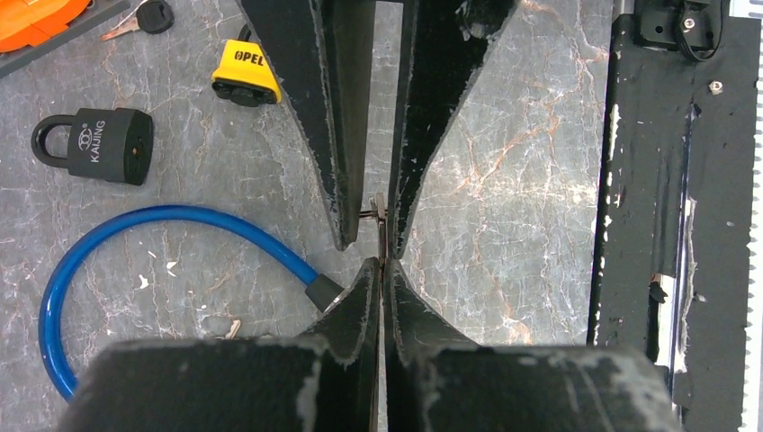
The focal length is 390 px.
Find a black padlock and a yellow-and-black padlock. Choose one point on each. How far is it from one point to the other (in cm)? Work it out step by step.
Black padlock: at (110, 148), depth ~ 28.3 cm
Yellow-and-black padlock: at (245, 85), depth ~ 28.5 cm
Difference across the image ~ 10.9 cm
Depth difference = 28.5 - 28.3 = 0.2 cm
Total distance = sqrt(difference across the image**2 + depth difference**2) = sqrt(10.9**2 + 0.2**2) = 10.9 cm
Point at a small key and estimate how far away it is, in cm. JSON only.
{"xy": [152, 20], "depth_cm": 31.4}
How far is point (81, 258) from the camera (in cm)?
30.1
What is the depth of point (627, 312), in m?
0.301
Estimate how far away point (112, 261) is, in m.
0.306
